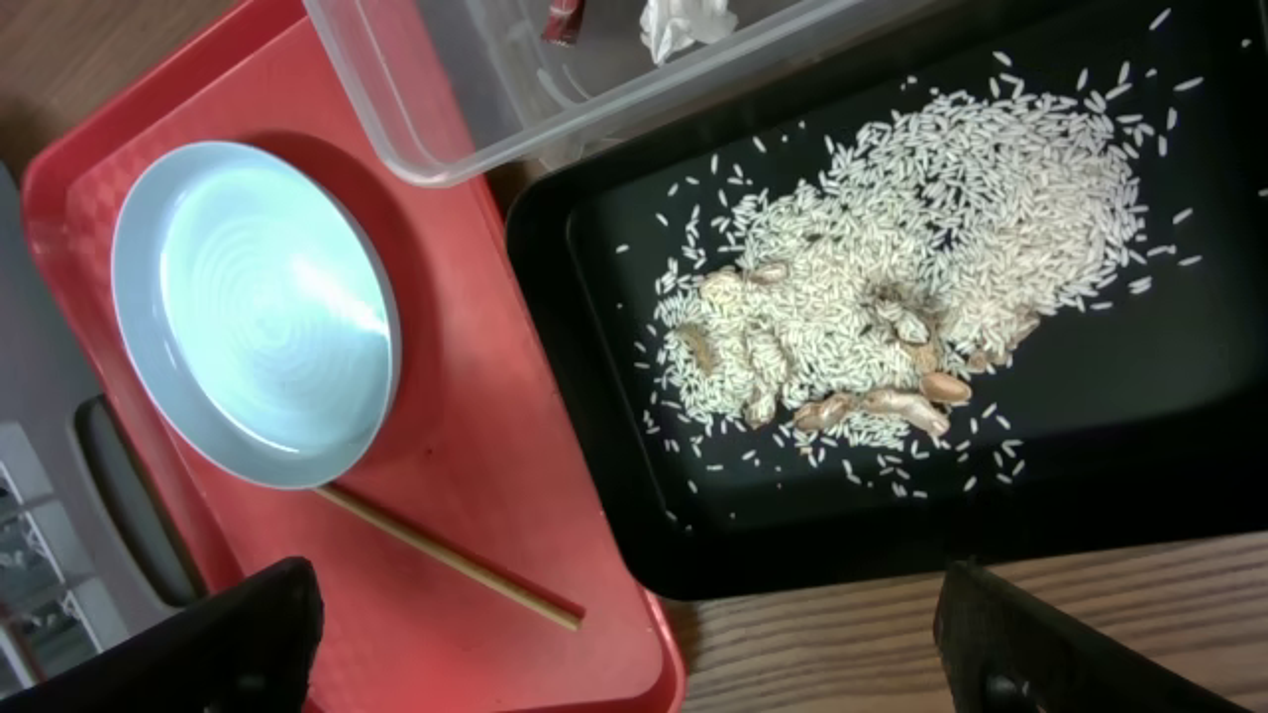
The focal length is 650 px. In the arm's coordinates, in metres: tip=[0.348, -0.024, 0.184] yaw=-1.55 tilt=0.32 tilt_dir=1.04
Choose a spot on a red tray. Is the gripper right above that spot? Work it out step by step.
Red tray: at (472, 466)
Going straight down, the gripper lands at: (754, 327)
Error right in the image ≈ -0.142 m
Error up in the image ≈ -0.085 m
Image right, in the arm's axes = (cos(yaw), sin(yaw)) = (cos(-1.55), sin(-1.55)) = (0.021, -1.000)
Image up, in the arm's axes = (-sin(yaw), cos(yaw)) = (1.000, 0.021)
Move = error right × image right + error up × image up = -0.142 × (0.021, -1.000) + (-0.085) × (1.000, 0.021) = (-0.088, 0.140) m
Target = tip + move = (0.348, -0.024) + (-0.088, 0.140) = (0.260, 0.116) m
Distance to move = √((-0.088)² + 0.140²) = 0.165 m
Lined up (within 0.02 m)? 0.165 ≥ 0.02, so no
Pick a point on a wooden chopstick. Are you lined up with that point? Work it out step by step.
Wooden chopstick: at (337, 496)
Going straight down, the gripper lands at: (754, 327)
Error right in the image ≈ -0.230 m
Error up in the image ≈ -0.115 m
Image right, in the arm's axes = (cos(yaw), sin(yaw)) = (cos(-1.55), sin(-1.55)) = (0.021, -1.000)
Image up, in the arm's axes = (-sin(yaw), cos(yaw)) = (1.000, 0.021)
Move = error right × image right + error up × image up = -0.230 × (0.021, -1.000) + (-0.115) × (1.000, 0.021) = (-0.120, 0.228) m
Target = tip + move = (0.348, -0.024) + (-0.120, 0.228) = (0.228, 0.204) m
Distance to move = √((-0.120)² + 0.228²) = 0.258 m
Lined up (within 0.02 m)? 0.258 ≥ 0.02, so no
